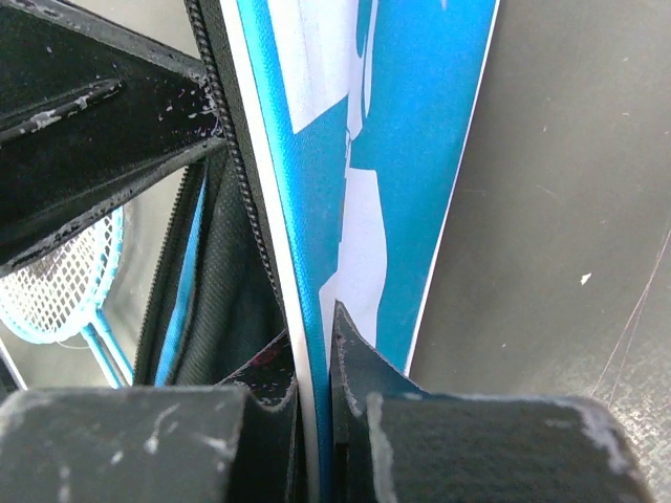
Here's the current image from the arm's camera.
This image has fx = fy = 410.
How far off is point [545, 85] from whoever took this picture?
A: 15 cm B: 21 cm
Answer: B
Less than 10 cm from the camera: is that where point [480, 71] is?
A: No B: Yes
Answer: A
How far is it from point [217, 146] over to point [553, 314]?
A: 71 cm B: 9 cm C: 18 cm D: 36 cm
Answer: C
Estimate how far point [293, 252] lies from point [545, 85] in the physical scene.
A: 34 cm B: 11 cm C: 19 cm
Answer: C
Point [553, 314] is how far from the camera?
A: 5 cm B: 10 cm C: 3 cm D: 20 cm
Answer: D
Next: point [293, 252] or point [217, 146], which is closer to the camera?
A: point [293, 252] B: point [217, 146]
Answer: A
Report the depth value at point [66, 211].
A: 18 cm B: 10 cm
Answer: B
